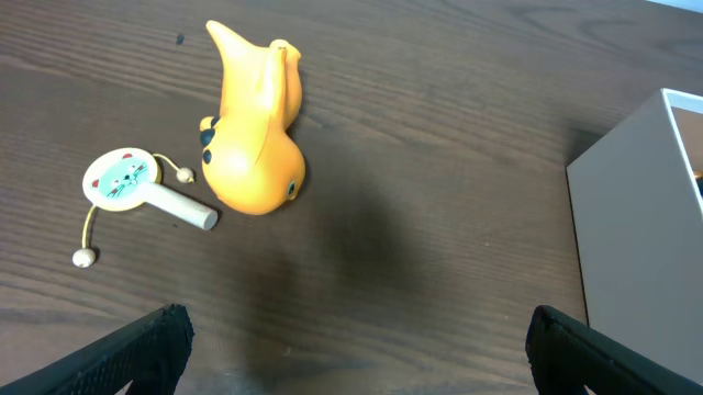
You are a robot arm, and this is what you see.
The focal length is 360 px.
The gap between the jaw tips and the small round rattle near (x=123, y=176) is about 24 centimetres.
For the fingertips to be even with the yellow duck toy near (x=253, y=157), the arm must advance 13 centimetres.
With the gripper as reference, the yellow duck toy sits to the left.
